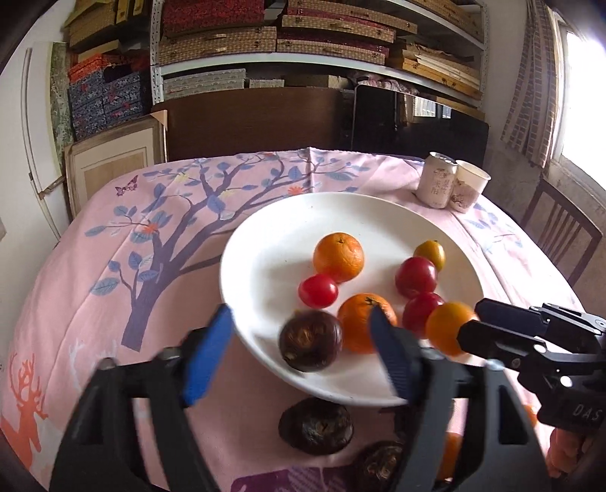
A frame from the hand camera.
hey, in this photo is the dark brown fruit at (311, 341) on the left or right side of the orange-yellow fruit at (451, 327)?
Left.
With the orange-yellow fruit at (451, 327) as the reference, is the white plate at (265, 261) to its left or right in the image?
Left.
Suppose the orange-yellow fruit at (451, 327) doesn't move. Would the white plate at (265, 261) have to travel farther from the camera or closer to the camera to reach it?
Closer.
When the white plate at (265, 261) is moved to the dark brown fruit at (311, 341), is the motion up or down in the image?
Down.
